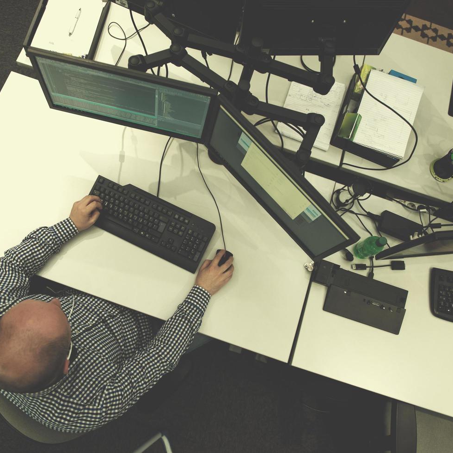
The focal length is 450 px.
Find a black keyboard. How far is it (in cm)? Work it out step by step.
Position in the image: (152, 223)
Opposite edges: (91, 190), (204, 251)
Apparent size = sqrt((204 - 91)^2 + (251 - 190)^2) = 128 px
True size ≈ 42.0 cm
Distance = focal length * true size / apparent size = 450 * 42.0 / 128 = 147.7 cm
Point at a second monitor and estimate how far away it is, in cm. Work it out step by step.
Position in the image: (278, 185)
Opposite edges: (216, 119), (338, 249)
Apparent size = sqrt((338 - 216)^2 + (249 - 119)^2) = 178 px
True size ≈ 49.4 cm
Distance = focal length * true size / apparent size = 450 * 49.4 / 178 = 124.9 cm
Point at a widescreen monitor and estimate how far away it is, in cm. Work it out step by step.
Position in the image: (124, 95)
Opposite edges: (34, 67), (212, 116)
Apparent size = sqrt((212 - 34)^2 + (116 - 67)^2) = 185 px
True size ≈ 52.1 cm
Distance = focal length * true size / apparent size = 450 * 52.1 / 185 = 126.7 cm
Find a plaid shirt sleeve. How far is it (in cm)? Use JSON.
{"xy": [15, 276], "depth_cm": 140.2}
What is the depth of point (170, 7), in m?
1.402
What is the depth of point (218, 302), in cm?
146.2
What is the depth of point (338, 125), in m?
1.564
